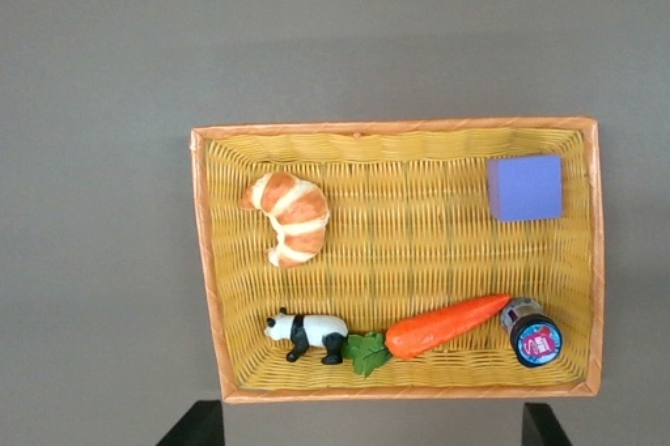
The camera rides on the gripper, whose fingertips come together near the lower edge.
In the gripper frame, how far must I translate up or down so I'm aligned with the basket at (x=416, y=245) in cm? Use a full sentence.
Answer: The end-effector-frame vertical offset from the gripper line to the basket comes out to 2.2cm up.
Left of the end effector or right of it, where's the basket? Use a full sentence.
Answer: From the hand's current position, the basket is to the right.
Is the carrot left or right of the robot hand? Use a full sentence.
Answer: To line up with the carrot, the gripper must shift right.
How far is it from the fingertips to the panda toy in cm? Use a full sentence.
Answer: The distance separating the panda toy from the fingertips is 39.4cm.
